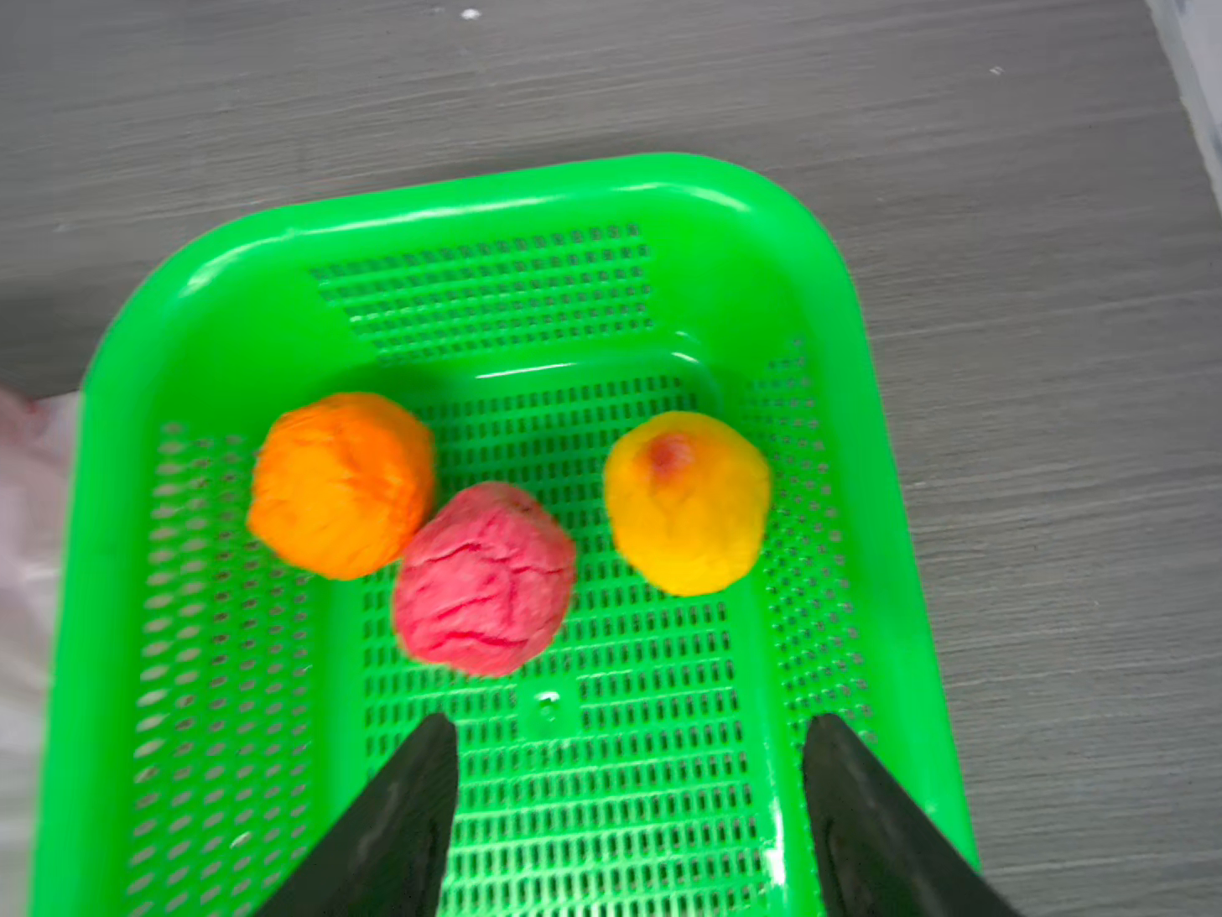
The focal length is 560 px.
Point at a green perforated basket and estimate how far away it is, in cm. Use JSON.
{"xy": [544, 303], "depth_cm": 24.9}
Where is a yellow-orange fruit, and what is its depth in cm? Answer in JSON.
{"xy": [343, 485], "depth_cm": 21.6}
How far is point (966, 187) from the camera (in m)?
0.300
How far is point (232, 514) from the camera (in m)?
0.227
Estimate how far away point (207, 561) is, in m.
0.213
